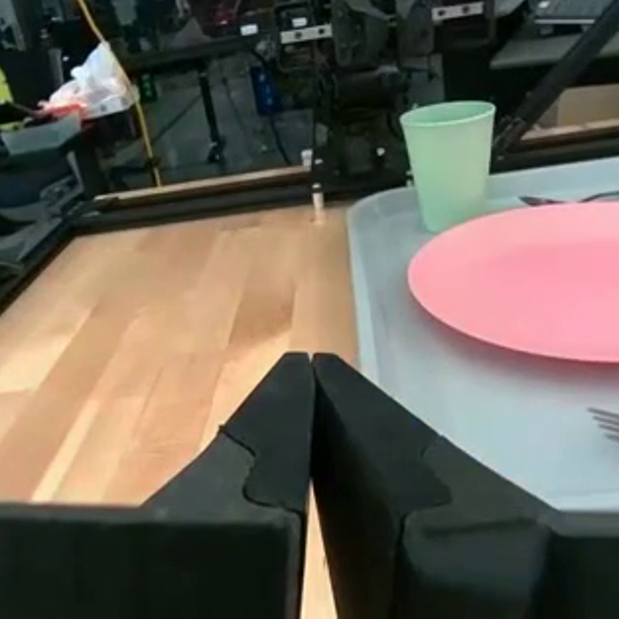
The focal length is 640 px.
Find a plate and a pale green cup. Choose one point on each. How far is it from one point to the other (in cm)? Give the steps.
Plate: at (602, 282), depth ≈ 45.6 cm
Pale green cup: at (448, 129), depth ≈ 54.3 cm
Gap in the image plane ≈ 15.4 cm
Depth gap = 54.3 - 45.6 = 8.7 cm
Distance = sqrt(gap in the image plane^2 + depth gap^2) = sqrt(15.4^2 + 8.7^2) = 17.7 cm
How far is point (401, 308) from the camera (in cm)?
48.5
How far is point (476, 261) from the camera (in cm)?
51.1
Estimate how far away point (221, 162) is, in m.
3.559
